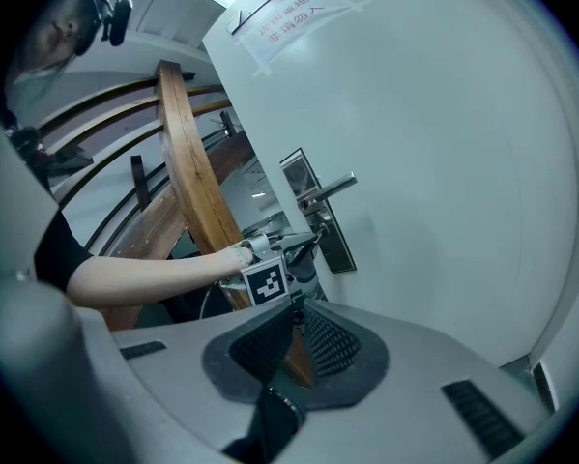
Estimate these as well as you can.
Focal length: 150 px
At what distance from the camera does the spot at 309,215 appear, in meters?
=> 0.365m.
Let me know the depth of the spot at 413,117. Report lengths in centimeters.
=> 17.7cm.
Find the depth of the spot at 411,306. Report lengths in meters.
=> 0.295m.
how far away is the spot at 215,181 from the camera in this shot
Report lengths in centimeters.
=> 59.9cm.
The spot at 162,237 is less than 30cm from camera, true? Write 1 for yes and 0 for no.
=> 0
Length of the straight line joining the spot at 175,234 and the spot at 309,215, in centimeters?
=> 57.6cm.
